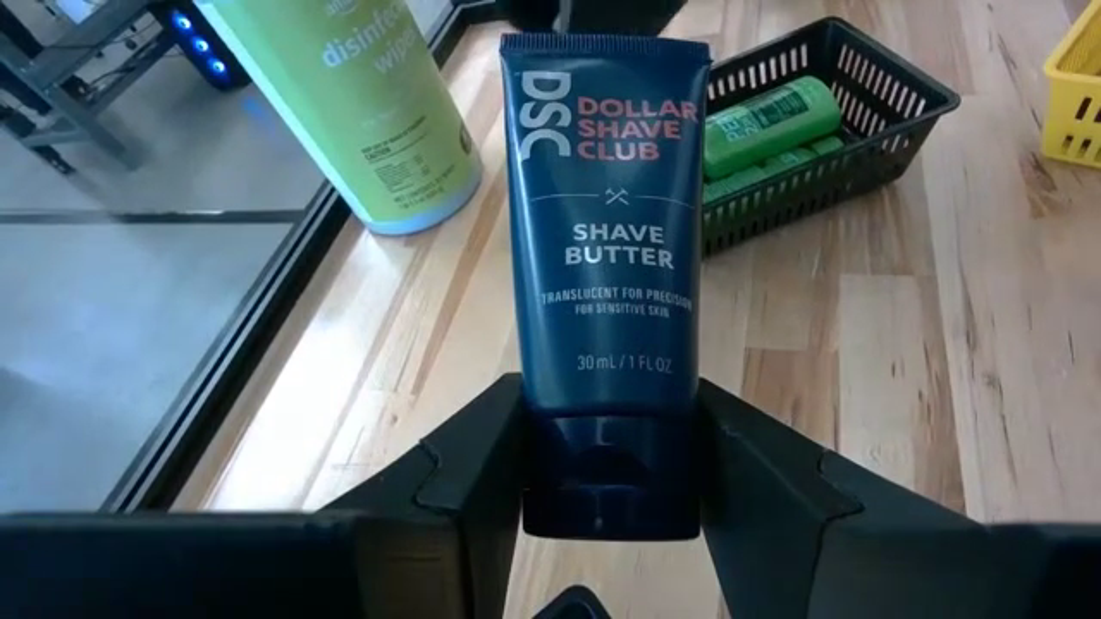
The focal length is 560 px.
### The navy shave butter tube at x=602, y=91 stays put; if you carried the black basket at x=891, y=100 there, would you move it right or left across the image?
left

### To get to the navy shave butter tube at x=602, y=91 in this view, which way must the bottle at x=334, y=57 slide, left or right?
right

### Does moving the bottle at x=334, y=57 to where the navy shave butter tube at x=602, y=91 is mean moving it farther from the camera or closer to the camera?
closer

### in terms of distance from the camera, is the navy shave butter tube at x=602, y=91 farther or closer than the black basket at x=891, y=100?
closer

